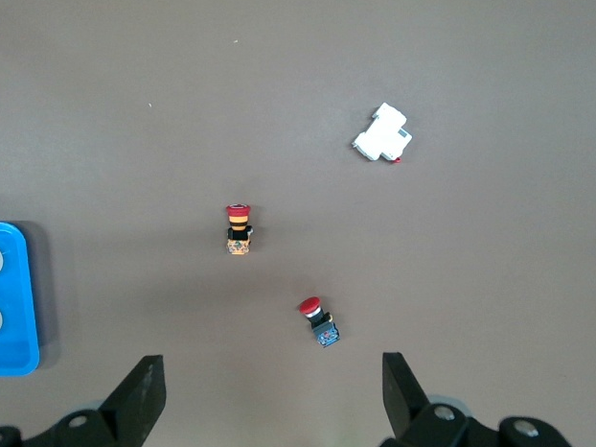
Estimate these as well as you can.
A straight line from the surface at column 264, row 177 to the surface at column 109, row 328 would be 377 millimeters long.
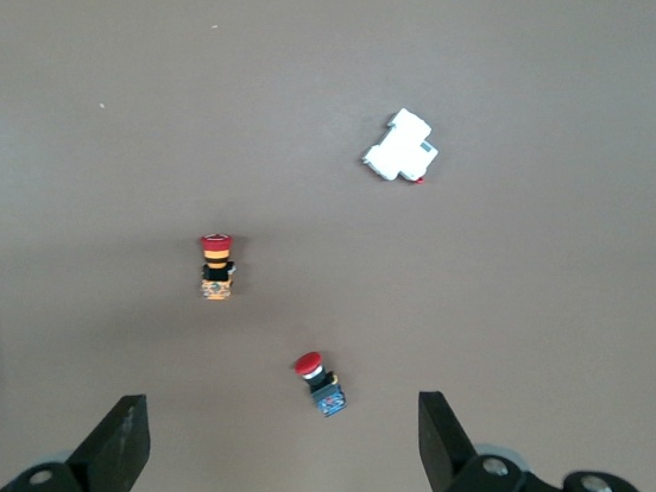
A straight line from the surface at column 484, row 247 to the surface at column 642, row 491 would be 436 millimeters long.
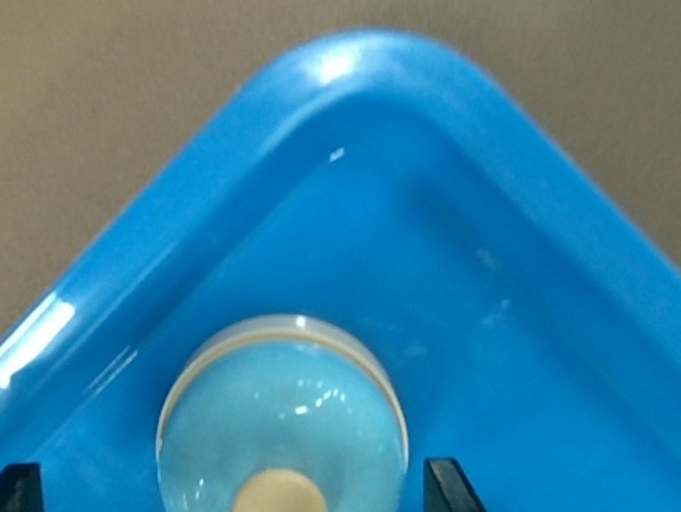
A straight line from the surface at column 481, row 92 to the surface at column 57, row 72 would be 107 millimeters long.
